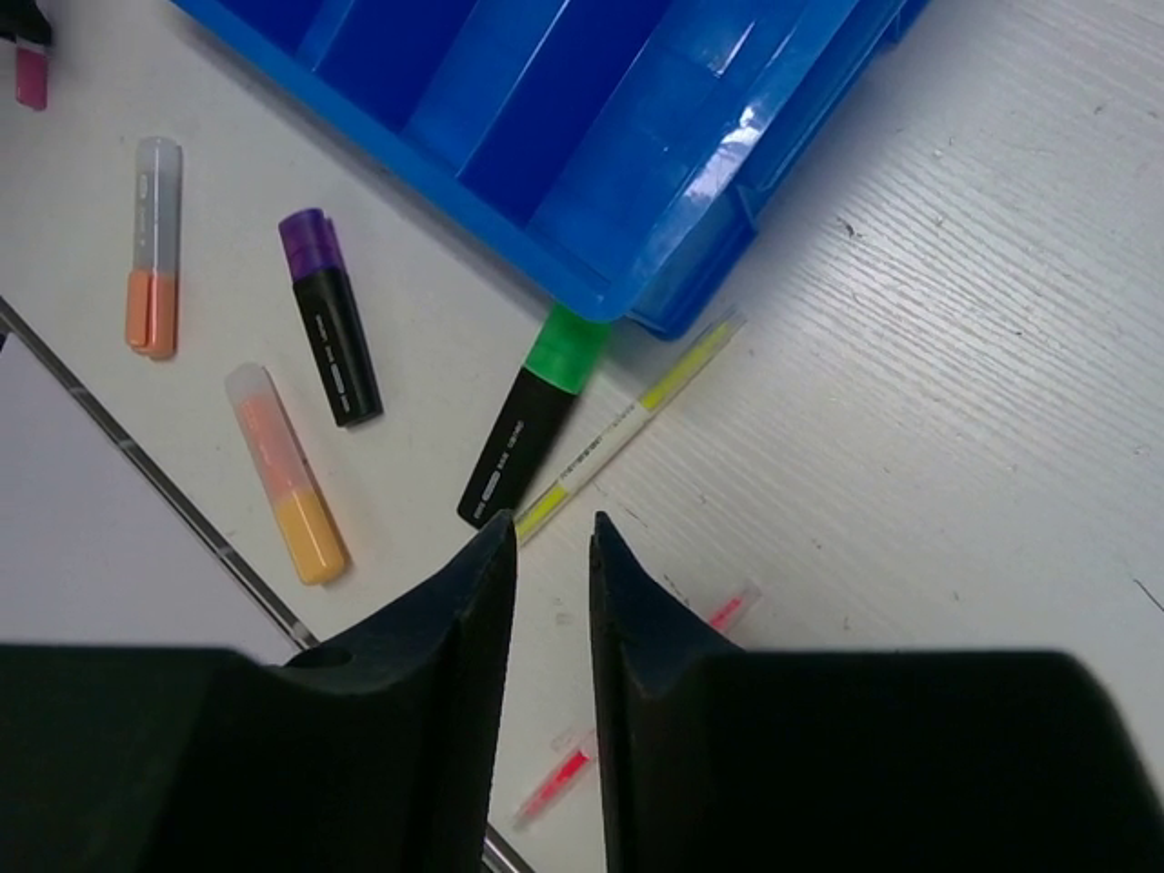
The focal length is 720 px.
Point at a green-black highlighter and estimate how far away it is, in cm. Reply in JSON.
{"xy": [564, 355], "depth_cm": 29.1}
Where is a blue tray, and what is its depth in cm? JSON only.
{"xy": [612, 140], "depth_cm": 29.1}
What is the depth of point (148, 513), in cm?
39.9
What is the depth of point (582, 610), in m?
0.304
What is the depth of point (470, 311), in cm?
32.3
